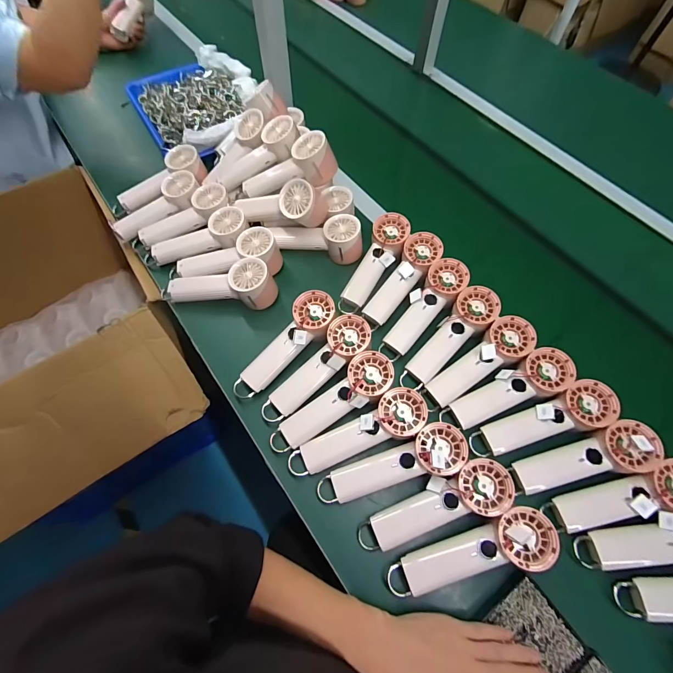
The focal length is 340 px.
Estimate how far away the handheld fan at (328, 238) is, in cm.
59.8
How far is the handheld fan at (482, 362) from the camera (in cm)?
49.9
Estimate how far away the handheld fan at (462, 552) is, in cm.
39.6
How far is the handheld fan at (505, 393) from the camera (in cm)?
48.1
